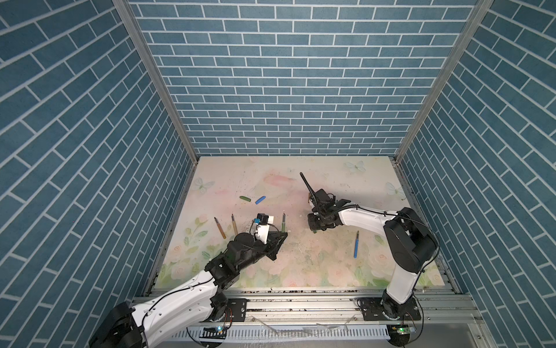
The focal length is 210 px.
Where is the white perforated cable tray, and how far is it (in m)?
(232, 334), 0.712 m
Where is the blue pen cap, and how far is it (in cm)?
(261, 199), 105.1 cm
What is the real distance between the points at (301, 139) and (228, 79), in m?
0.468
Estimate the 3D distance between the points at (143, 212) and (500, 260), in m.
1.246
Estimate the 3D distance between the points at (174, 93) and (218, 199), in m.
0.527
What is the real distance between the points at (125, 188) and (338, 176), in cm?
94.4
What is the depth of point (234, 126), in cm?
110.7
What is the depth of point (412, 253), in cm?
49.0
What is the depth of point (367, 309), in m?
0.750
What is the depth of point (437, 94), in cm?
95.1
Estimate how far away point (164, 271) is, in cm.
84.1
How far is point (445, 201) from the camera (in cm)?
90.1
